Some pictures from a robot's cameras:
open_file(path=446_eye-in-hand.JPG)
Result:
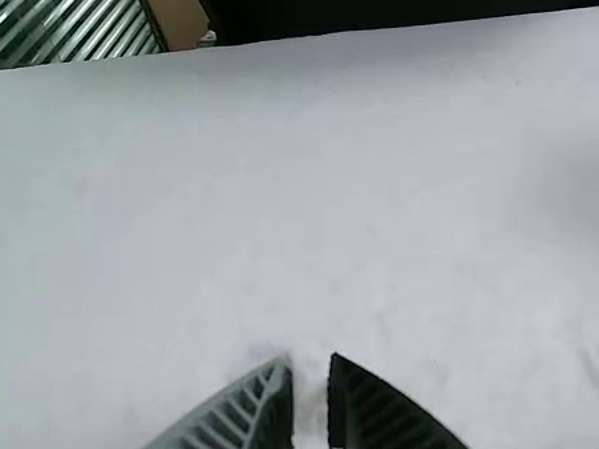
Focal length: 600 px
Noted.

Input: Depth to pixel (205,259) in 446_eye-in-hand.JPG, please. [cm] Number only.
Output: 29.3
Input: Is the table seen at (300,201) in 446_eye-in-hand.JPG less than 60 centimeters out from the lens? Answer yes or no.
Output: Yes.
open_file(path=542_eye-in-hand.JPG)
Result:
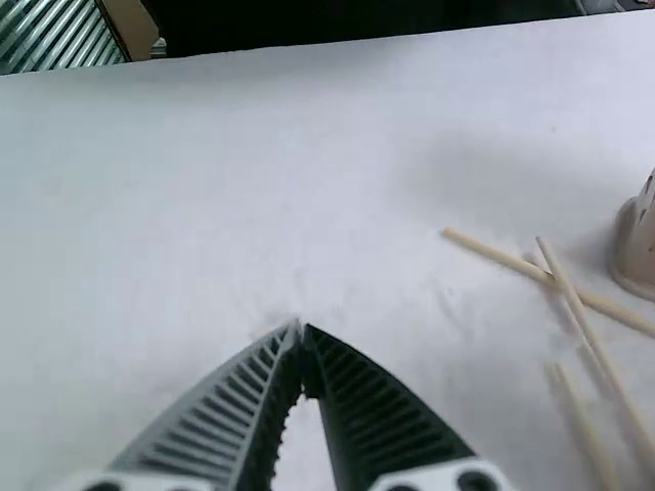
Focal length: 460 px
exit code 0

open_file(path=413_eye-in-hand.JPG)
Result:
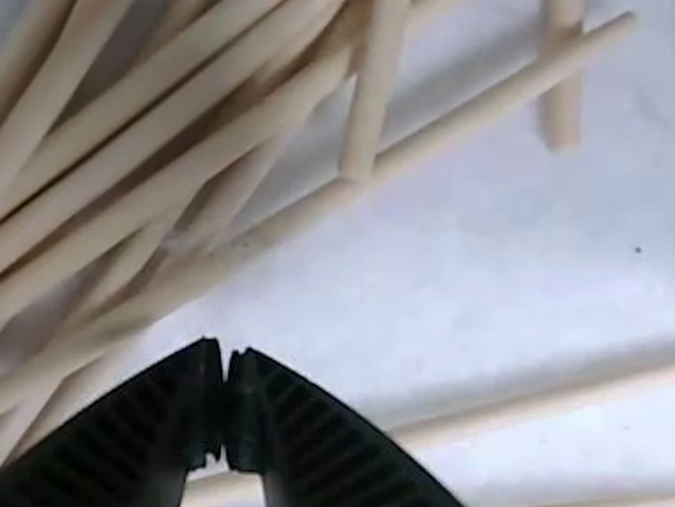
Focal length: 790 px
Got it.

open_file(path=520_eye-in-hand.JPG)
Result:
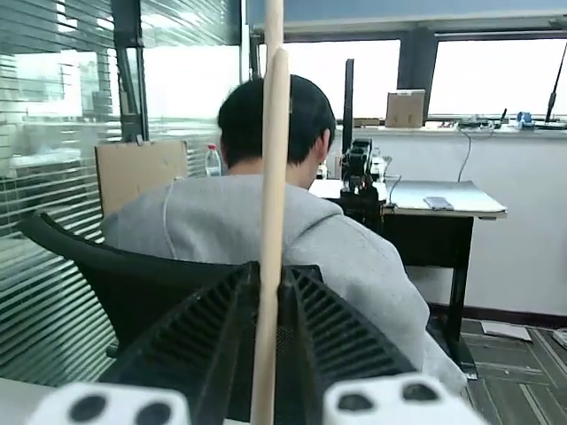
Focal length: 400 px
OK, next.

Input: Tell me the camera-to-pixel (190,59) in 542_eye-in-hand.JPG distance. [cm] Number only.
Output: 44.8
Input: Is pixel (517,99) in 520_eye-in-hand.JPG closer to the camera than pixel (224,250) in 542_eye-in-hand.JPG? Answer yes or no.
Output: No.
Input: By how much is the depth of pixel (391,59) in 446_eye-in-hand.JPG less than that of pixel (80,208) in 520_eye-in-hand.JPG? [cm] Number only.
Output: 60.1
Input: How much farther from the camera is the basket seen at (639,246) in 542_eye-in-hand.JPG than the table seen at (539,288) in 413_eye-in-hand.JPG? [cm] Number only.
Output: 6.8
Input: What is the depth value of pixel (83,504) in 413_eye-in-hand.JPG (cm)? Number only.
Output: 9.2
